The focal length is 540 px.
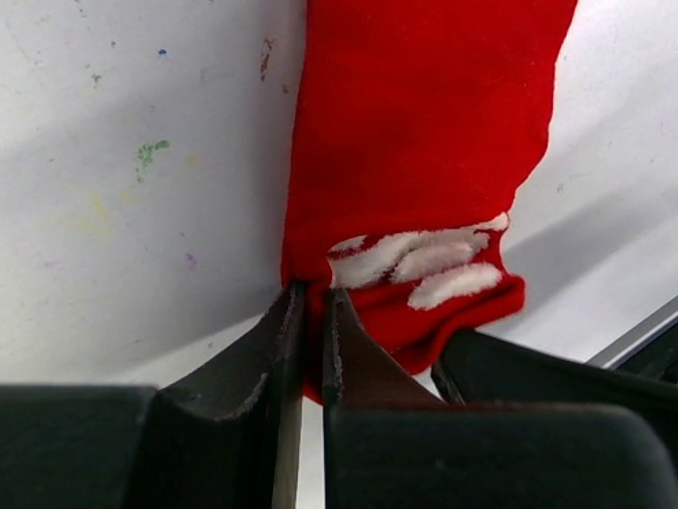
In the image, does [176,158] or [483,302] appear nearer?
[176,158]

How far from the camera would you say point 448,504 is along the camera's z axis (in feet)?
0.10

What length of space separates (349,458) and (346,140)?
100 millimetres

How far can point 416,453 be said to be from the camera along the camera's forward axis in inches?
1.28

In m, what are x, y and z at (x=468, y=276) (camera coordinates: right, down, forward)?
(0.037, 0.006, 0.156)

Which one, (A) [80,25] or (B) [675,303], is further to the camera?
(B) [675,303]

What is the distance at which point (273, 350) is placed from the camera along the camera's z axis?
96 millimetres

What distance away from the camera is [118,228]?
0.383 feet

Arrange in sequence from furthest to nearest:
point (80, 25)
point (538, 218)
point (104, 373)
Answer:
point (538, 218)
point (104, 373)
point (80, 25)

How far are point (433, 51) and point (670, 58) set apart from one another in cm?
11.6

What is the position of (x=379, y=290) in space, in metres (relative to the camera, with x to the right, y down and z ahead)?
(0.011, 0.010, 0.153)

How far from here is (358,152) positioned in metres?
0.13

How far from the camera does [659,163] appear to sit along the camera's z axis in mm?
219

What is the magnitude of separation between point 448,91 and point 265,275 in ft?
0.22

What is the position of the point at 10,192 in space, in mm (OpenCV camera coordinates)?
(-63, -12, 102)

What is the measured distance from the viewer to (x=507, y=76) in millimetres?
133

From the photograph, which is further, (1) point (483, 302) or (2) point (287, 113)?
(1) point (483, 302)

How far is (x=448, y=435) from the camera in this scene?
3.3 centimetres

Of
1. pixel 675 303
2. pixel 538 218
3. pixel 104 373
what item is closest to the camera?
pixel 104 373

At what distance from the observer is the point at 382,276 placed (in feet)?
0.50

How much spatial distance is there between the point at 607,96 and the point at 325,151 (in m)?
0.11

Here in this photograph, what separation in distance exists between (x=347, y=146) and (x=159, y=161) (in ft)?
0.14

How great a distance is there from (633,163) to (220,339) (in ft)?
0.56
